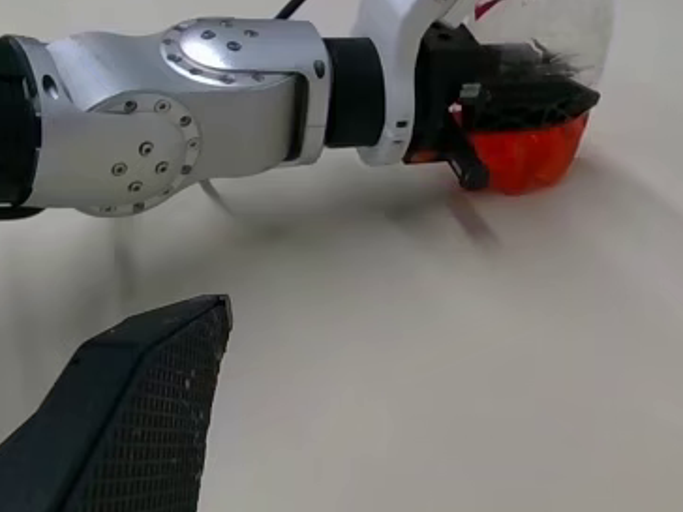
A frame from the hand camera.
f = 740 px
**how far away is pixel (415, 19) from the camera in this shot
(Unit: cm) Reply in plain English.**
Along the camera's viewing axis, pixel (415, 19) is 29.3 cm out.

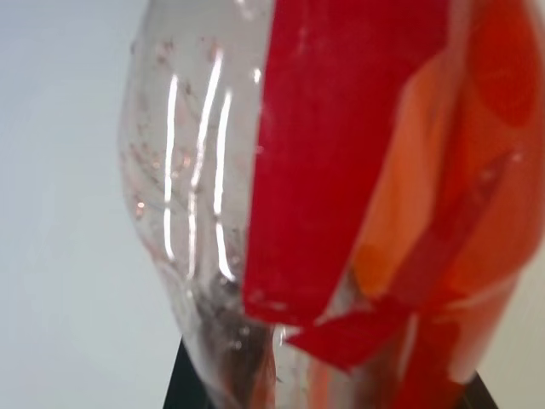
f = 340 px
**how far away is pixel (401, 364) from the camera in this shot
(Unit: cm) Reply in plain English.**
Along the camera's viewing axis, pixel (401, 364) is 8.2 cm out.

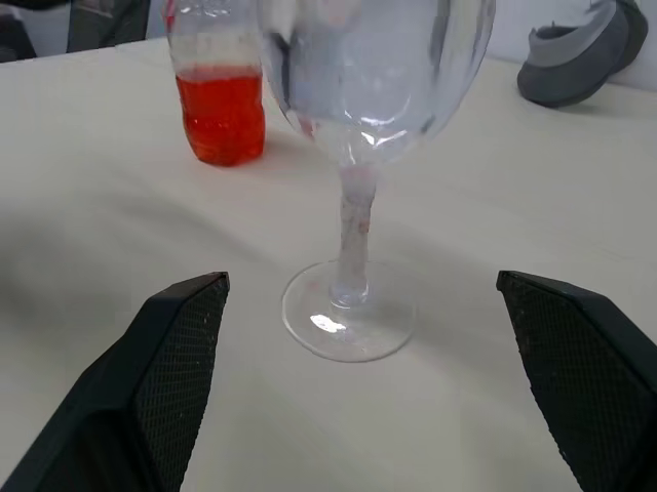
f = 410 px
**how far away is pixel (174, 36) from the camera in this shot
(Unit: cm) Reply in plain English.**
Along the camera's viewing axis, pixel (174, 36) is 27.5 cm out.

